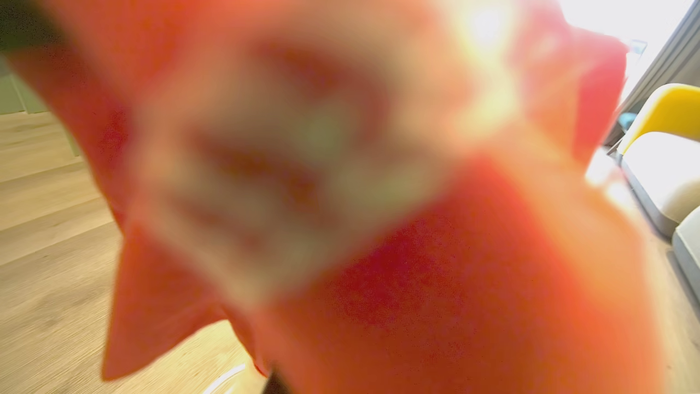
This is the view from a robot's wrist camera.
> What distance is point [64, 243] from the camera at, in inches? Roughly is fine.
In this image, the depth of point [64, 243] is roughly 31 in.
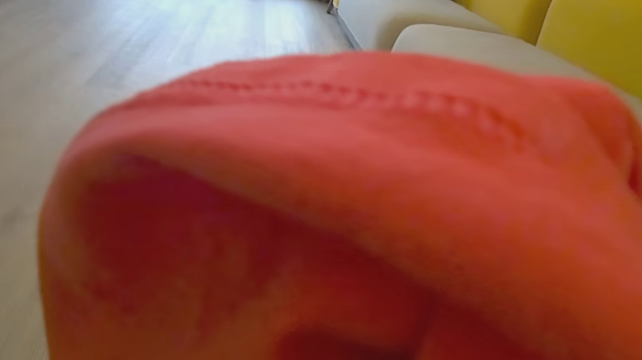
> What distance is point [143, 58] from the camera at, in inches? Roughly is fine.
In this image, the depth of point [143, 58] is roughly 74 in.
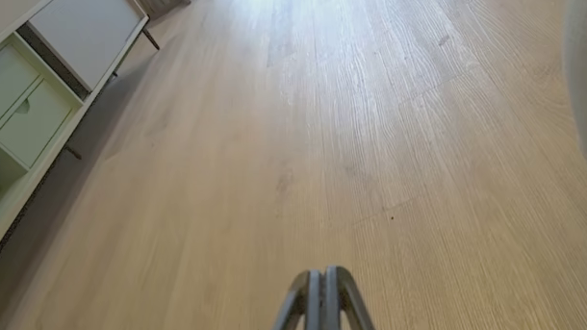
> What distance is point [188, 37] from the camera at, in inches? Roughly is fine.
In this image, the depth of point [188, 37] is roughly 105 in.
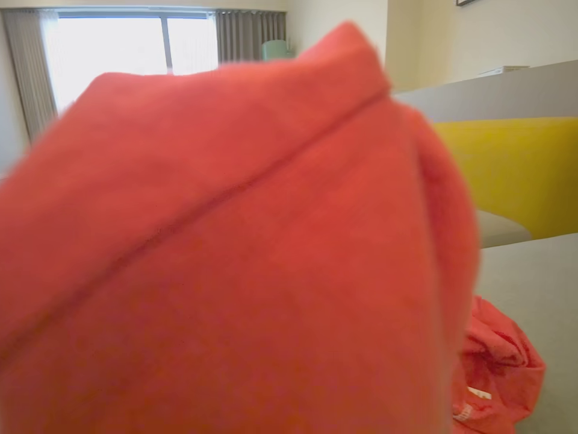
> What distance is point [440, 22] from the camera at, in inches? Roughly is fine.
In this image, the depth of point [440, 22] is roughly 85 in.
